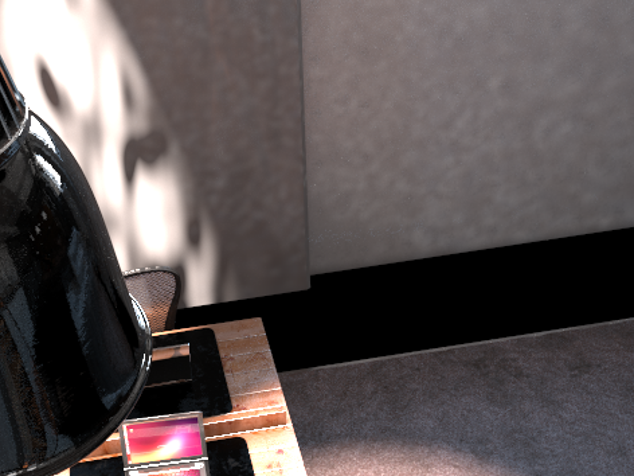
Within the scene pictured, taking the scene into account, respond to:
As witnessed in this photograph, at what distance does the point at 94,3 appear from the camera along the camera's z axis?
6251 mm

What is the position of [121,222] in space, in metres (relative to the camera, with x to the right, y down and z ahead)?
(-1.16, -0.09, 7.03)

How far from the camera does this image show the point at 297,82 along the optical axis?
22.2ft

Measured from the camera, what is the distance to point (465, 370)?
712 centimetres

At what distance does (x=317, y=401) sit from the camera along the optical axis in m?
6.92

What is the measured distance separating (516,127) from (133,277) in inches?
110

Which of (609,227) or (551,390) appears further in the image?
(609,227)

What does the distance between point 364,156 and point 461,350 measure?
1346mm

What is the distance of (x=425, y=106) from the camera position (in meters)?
7.44

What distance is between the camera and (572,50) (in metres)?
7.45

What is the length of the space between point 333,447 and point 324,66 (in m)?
2.23

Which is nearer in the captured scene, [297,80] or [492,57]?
[297,80]

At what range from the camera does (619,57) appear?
7548mm

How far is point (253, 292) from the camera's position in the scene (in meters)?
7.53

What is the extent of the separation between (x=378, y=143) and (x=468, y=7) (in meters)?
0.98

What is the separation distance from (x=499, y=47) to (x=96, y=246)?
625 cm

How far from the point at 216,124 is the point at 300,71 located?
21.8 inches

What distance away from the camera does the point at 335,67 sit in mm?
7152

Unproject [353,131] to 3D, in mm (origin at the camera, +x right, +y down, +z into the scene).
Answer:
(222, -655, 7425)

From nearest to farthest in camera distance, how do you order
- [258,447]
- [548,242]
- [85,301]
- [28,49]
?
[85,301] → [258,447] → [28,49] → [548,242]

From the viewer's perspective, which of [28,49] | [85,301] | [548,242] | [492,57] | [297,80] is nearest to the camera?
[85,301]

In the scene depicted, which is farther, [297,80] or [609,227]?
[609,227]

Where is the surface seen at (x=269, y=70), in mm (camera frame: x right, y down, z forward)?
(-269, -930, 6696)
